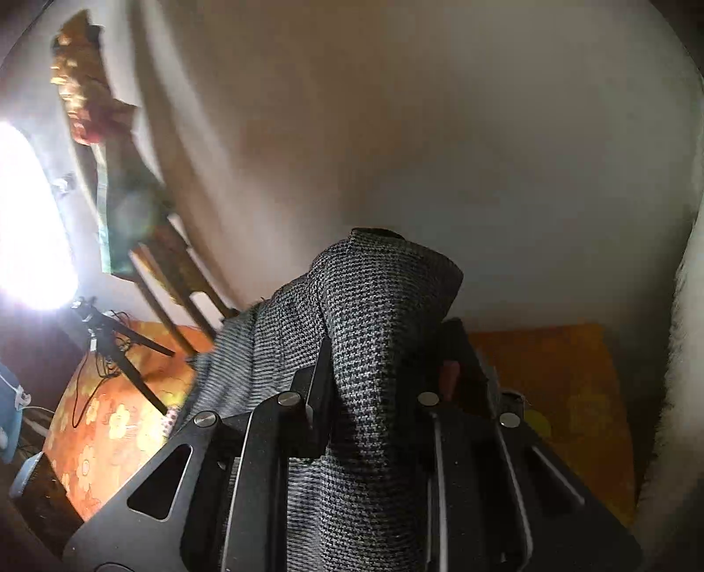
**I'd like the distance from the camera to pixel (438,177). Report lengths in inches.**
7.3 in

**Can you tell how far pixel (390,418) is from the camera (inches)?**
3.0 in

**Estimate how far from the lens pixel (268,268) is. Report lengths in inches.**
11.3 in

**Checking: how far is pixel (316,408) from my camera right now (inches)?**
3.0 in

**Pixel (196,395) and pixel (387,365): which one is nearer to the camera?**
Pixel (387,365)

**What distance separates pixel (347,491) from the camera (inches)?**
2.8 in

